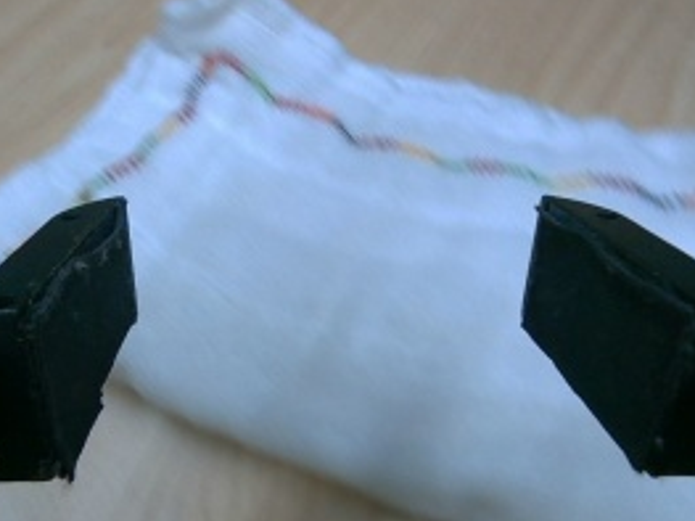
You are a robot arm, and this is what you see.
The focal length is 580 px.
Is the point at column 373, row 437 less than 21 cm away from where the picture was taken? Yes
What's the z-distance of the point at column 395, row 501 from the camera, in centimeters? 14.2
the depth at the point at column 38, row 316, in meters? 0.068
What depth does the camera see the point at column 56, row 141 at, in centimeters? 19.9
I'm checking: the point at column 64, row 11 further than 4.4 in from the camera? Yes
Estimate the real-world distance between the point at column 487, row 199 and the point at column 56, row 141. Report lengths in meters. 0.152
